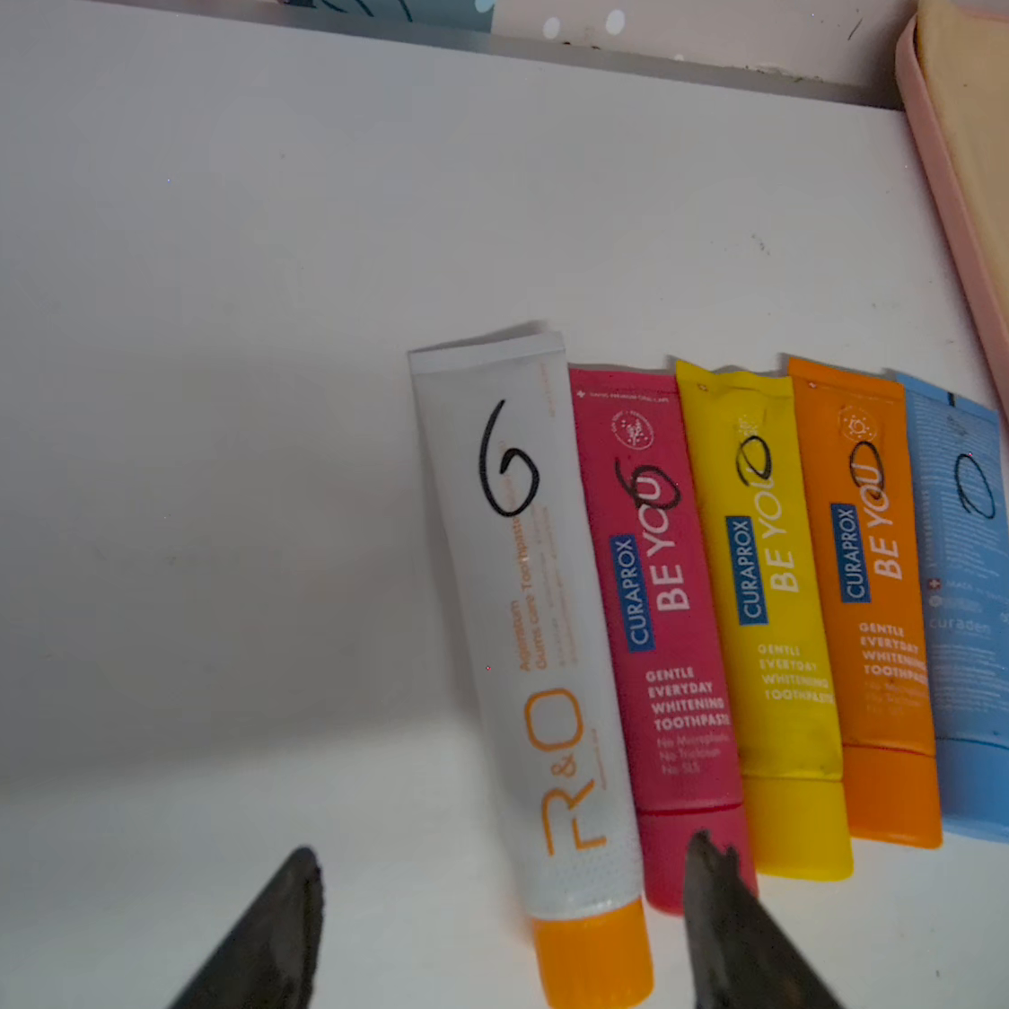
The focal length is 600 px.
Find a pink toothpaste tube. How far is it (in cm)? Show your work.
Location: (656, 592)
Edges: (622, 370), (693, 835)
Apparent size = √((693 - 622)² + (835 - 370)²) = 470 px
True size ≈ 13.3 cm
Depth = focal length × true size / apparent size = 600 × 13.3 / 470 = 17.0 cm
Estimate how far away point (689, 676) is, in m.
0.162
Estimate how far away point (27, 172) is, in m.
0.186
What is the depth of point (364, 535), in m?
0.177
